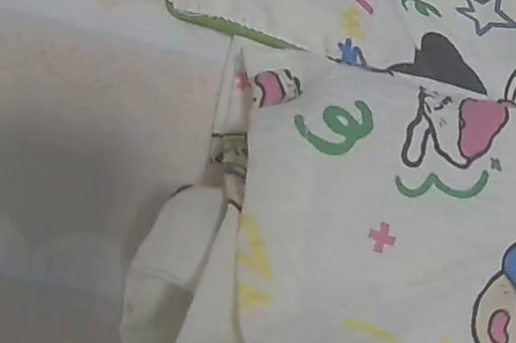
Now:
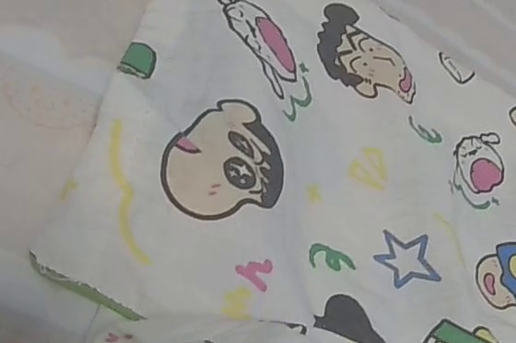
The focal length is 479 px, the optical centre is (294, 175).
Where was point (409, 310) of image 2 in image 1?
[493, 53]
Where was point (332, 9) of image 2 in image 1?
out of view
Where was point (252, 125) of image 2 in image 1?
out of view
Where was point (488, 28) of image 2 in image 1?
out of view
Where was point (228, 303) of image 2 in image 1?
[344, 24]
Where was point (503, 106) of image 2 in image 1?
out of view
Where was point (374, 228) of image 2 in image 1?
out of view
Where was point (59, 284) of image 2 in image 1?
[196, 23]
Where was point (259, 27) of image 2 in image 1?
out of view
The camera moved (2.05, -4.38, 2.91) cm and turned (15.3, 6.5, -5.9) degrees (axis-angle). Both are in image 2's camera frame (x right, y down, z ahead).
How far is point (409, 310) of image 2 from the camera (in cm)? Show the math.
Same point in image 1: (493, 53)
Lens distortion: too large to triangulate
Depth by eye: about 17.6 cm
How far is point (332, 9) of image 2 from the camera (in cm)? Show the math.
Same point in image 1: out of view, so can't triangulate
Depth by eye: about 24.9 cm
